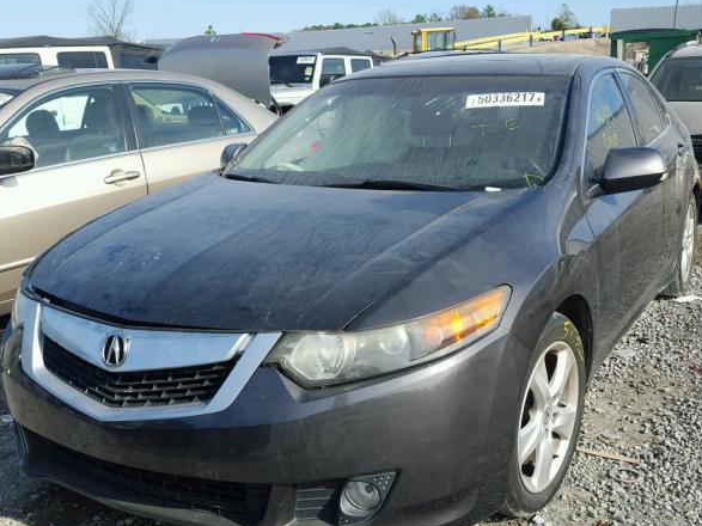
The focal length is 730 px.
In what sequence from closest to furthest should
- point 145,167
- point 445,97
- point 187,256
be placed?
point 187,256 → point 445,97 → point 145,167

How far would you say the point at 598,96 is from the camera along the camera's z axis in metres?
3.51

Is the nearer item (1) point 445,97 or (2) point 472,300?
(2) point 472,300

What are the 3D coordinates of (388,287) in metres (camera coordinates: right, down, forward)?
(0.11, 0.07, 2.15)

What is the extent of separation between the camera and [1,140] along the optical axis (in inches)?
176

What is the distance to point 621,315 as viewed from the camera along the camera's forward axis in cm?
334

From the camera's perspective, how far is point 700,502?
2653 mm

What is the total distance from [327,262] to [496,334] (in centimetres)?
57

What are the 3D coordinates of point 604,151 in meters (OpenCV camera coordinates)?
(1.15, -0.51, 3.32)

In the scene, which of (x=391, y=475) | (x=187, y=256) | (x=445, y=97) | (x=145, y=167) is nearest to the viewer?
(x=391, y=475)

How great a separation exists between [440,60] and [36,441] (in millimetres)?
2750

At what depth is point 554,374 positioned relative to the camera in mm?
2647

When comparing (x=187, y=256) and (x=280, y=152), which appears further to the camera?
(x=280, y=152)

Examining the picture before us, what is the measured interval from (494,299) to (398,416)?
0.49m

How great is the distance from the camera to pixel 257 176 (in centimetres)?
349

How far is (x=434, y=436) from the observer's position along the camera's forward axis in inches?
79.6

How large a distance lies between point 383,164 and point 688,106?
537cm

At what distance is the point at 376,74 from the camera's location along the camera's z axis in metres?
3.95

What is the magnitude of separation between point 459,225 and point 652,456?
4.39 ft

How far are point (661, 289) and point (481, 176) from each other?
1.88 m

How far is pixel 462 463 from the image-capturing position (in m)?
2.07

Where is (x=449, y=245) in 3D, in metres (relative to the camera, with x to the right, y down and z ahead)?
(0.32, -0.06, 2.38)
